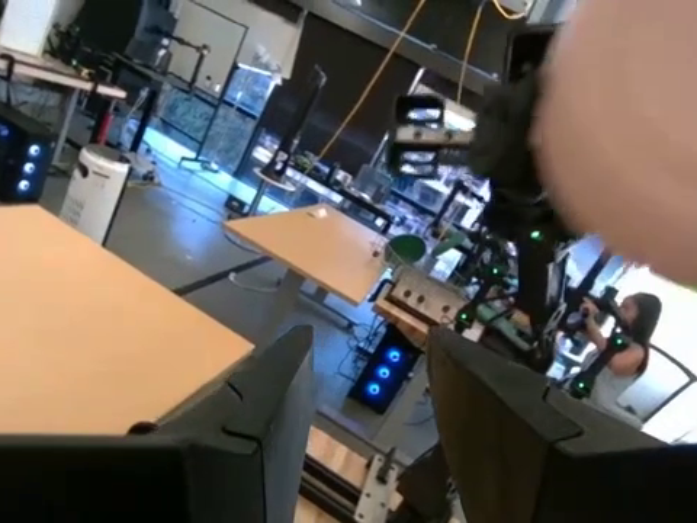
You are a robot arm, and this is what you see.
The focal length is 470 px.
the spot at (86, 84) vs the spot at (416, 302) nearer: the spot at (416, 302)
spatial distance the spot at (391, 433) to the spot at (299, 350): 2.60 m
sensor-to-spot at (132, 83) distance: 3.89 m
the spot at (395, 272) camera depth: 2.66 m
